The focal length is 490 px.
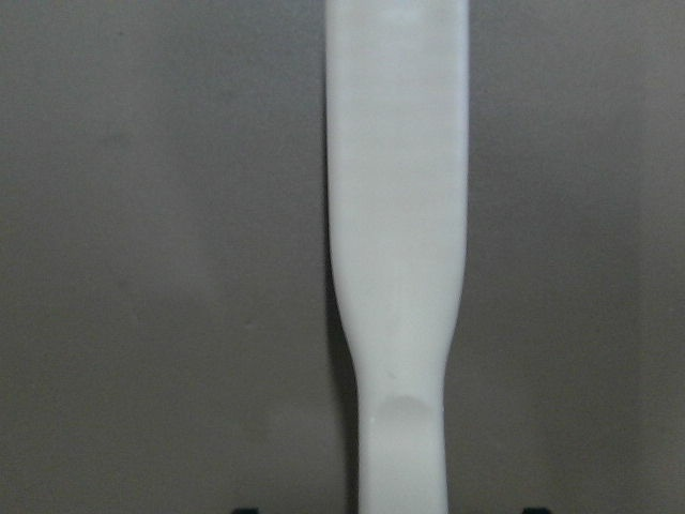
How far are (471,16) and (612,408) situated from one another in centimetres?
16.1

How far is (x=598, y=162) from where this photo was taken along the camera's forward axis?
0.621ft

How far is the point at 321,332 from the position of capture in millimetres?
196

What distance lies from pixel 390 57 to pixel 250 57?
0.061 meters

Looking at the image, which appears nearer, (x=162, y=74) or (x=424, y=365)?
(x=424, y=365)

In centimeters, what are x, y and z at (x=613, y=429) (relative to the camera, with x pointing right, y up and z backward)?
(10.7, -6.9, -19.5)

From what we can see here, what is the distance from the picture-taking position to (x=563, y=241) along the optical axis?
0.191m

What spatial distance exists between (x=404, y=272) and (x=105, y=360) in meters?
0.127

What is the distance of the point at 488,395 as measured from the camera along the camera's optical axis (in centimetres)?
19.5

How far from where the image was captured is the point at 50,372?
7.85 inches

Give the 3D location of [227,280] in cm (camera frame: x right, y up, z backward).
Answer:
(-4.6, -1.0, -19.5)

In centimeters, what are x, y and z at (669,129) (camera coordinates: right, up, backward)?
(12.4, 4.8, -18.8)

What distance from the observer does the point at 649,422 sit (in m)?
0.194

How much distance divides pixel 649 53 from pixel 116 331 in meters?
0.233

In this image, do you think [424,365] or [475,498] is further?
[475,498]

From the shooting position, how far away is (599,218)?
190 millimetres

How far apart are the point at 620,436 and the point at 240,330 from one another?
0.512 feet

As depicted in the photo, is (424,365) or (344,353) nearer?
(424,365)

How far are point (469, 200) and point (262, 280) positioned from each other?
0.282 feet

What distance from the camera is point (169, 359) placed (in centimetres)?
19.8

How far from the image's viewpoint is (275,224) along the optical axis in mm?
193
